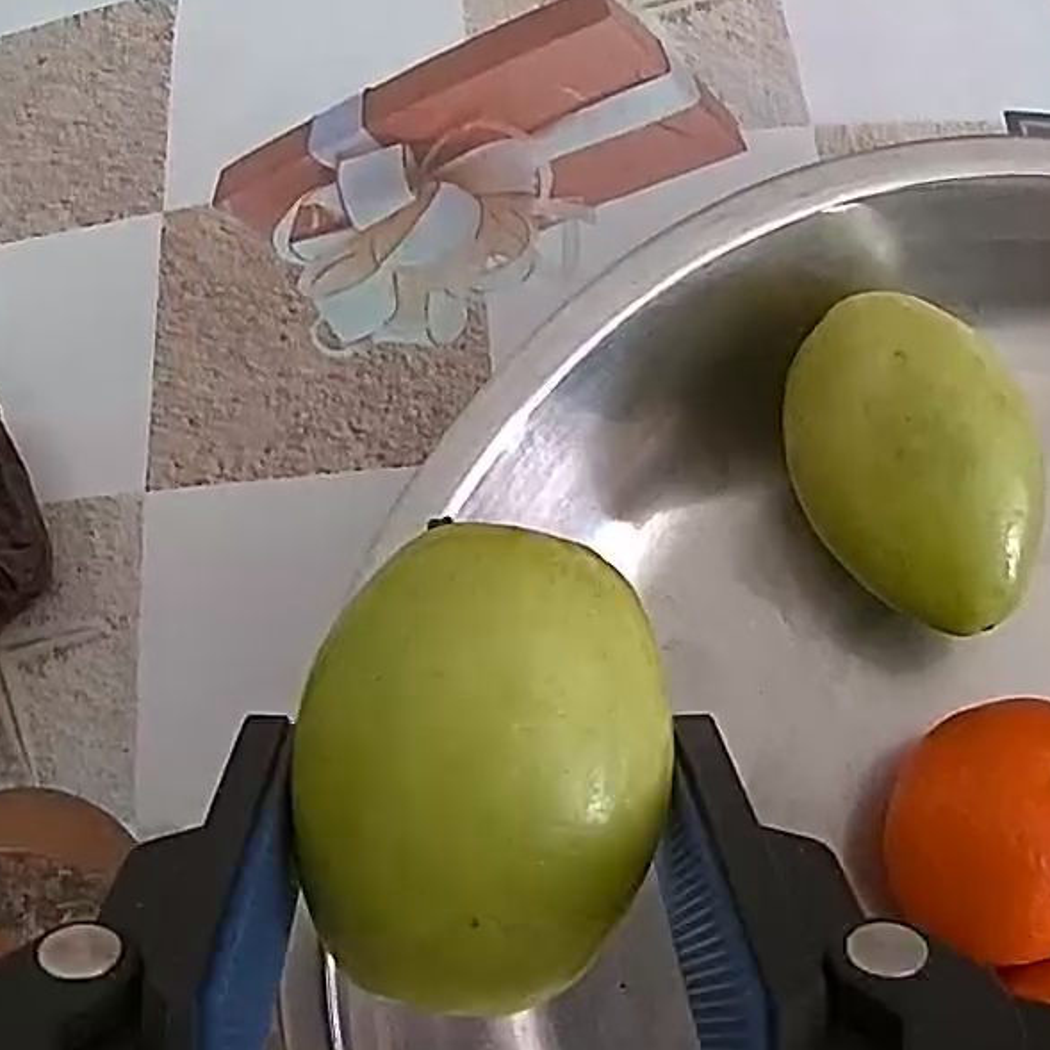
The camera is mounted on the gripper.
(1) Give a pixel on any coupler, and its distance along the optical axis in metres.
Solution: I don't see any coupler in this image.
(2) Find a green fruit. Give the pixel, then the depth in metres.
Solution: x=483, y=767, 0.097 meters
